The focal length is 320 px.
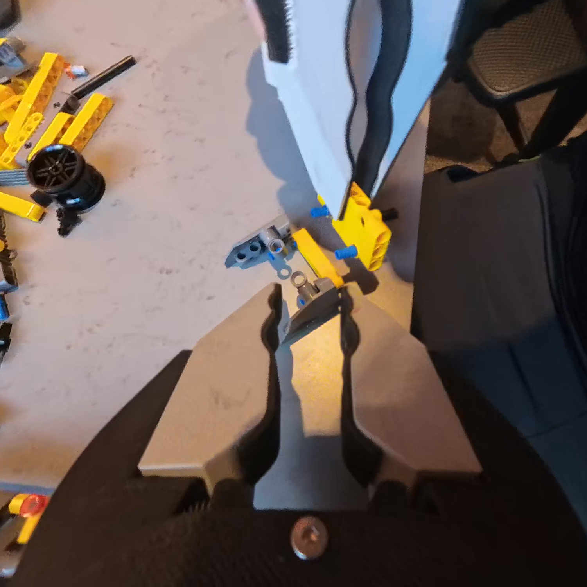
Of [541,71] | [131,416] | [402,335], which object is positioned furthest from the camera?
[541,71]

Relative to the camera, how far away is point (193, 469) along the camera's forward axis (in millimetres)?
62

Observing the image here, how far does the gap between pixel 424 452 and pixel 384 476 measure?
0.010 metres

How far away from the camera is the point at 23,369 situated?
0.172 metres

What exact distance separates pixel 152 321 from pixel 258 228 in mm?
77

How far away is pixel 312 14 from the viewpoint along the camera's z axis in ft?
0.324

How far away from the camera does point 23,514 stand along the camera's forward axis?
4.78 inches

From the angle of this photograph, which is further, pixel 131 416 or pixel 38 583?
pixel 131 416

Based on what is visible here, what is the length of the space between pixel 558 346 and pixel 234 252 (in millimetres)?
259

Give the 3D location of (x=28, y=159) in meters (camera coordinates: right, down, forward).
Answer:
(-0.159, -0.079, 0.208)

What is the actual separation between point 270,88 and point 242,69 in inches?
0.99

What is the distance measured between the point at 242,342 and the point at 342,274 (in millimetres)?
88

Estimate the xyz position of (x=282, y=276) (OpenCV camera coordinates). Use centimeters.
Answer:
(-0.6, -0.8, 17.3)

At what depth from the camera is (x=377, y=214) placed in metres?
0.133

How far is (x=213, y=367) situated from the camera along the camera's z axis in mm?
88

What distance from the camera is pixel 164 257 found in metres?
0.185

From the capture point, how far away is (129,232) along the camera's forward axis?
0.192 meters

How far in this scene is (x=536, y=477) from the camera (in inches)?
2.22

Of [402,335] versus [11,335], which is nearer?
[402,335]

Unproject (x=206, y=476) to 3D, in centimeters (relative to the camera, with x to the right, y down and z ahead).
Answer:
(-1.7, 3.7, 6.1)

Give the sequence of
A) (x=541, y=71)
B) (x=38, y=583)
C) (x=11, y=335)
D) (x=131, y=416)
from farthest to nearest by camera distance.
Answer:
(x=541, y=71), (x=11, y=335), (x=131, y=416), (x=38, y=583)

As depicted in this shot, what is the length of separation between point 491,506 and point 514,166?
0.353 metres

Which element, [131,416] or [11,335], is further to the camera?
[11,335]
